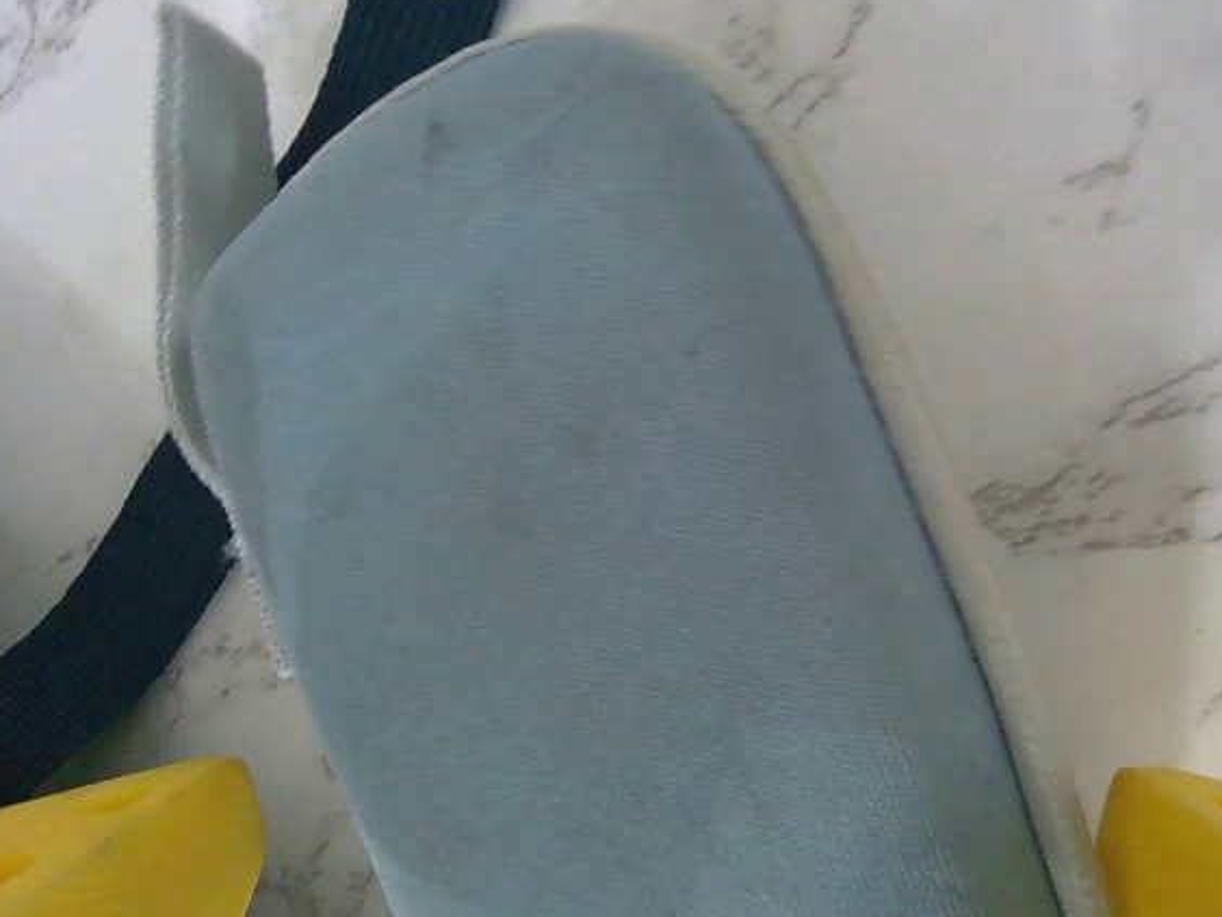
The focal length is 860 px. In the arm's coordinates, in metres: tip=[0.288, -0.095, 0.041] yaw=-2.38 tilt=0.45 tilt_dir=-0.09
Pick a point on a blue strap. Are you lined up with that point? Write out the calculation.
Blue strap: pixel (100, 647)
Where the gripper would land: (681, 809)
Error right in the image ≈ -0.120 m
Error up in the image ≈ -0.001 m
Image right, in the arm's axes = (cos(yaw), sin(yaw)) = (cos(-2.38), sin(-2.38)) = (-0.724, -0.690)
Image up, in the arm's axes = (-sin(yaw), cos(yaw)) = (0.690, -0.724)
Move = error right · image right + error up · image up = -0.120 · (-0.724, -0.690) + (-0.001) · (0.690, -0.724) = (0.086, 0.084) m
Target = tip + move = (0.288, -0.095) + (0.086, 0.084) = (0.374, -0.011) m
Distance to move = √(0.086² + 0.084²) = 0.120 m
Lined up (within 0.02 m)? 0.120 ≥ 0.02, so no
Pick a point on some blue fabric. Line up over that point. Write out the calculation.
Blue fabric: pixel (616, 618)
Where the gripper would land: (681, 809)
Error right in the image ≈ -0.005 m
Error up in the image ≈ 0.022 m
Image right, in the arm's axes = (cos(yaw), sin(yaw)) = (cos(-2.38), sin(-2.38)) = (-0.724, -0.690)
Image up, in the arm's axes = (-sin(yaw), cos(yaw)) = (0.690, -0.724)
Move = error right · image right + error up · image up = -0.005 · (-0.724, -0.690) + 0.022 · (0.690, -0.724) = (0.019, -0.012) m
Target = tip + move = (0.288, -0.095) + (0.019, -0.012) = (0.307, -0.107) m
Distance to move = √(0.019² + (-0.012)²) = 0.022 m
Lined up to begin with (within 0.02 m)? 0.022 ≥ 0.02, so no
